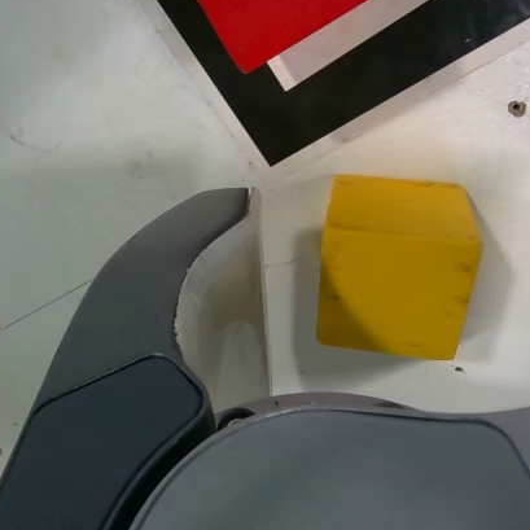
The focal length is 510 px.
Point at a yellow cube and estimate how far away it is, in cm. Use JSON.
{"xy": [402, 240], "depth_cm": 13.1}
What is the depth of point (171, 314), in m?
0.08
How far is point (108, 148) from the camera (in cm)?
17.8
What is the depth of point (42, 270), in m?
0.21
